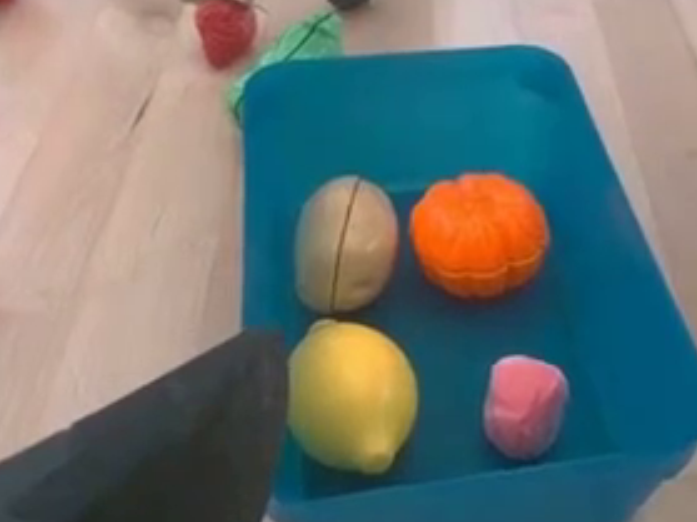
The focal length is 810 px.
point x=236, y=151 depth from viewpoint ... 39.4cm
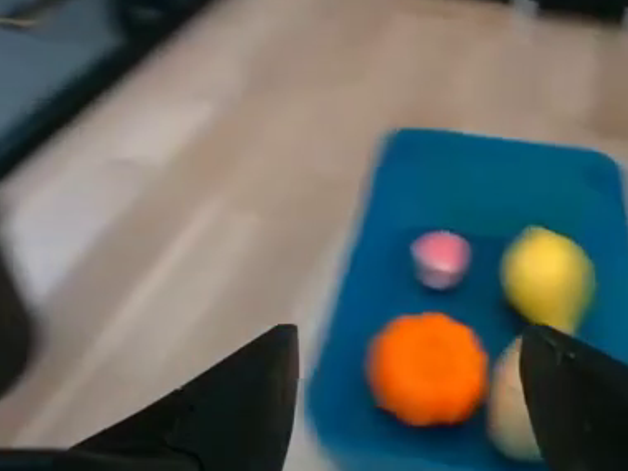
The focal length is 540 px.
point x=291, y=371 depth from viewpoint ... 9.1cm
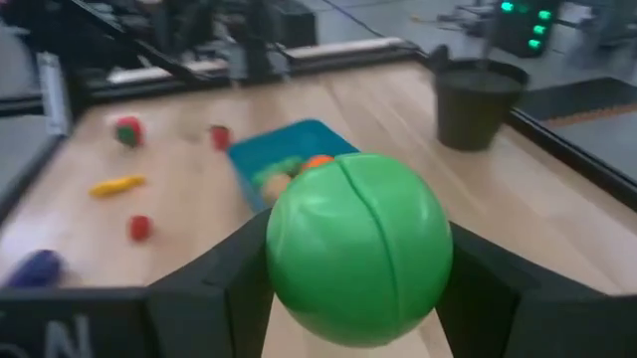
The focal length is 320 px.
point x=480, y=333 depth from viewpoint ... 7.1cm
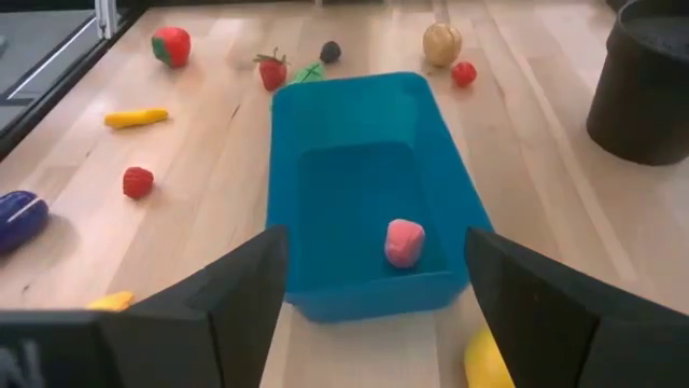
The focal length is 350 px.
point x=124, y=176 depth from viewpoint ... 30.5cm
